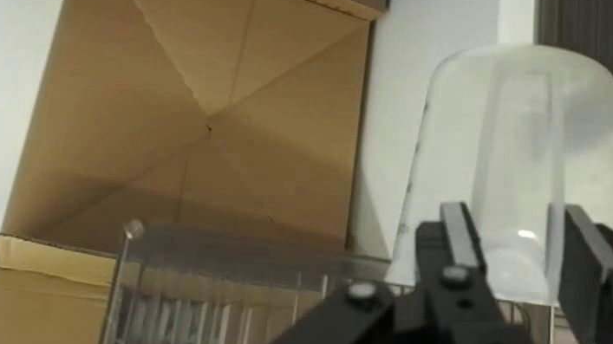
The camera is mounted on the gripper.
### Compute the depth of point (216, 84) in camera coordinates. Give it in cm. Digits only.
113.4

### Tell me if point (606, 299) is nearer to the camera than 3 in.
No

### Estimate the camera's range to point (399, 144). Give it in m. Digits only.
1.055

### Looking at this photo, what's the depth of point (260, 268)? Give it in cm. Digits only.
26.9

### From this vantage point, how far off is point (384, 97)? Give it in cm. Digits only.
114.4

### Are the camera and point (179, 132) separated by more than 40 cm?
Yes

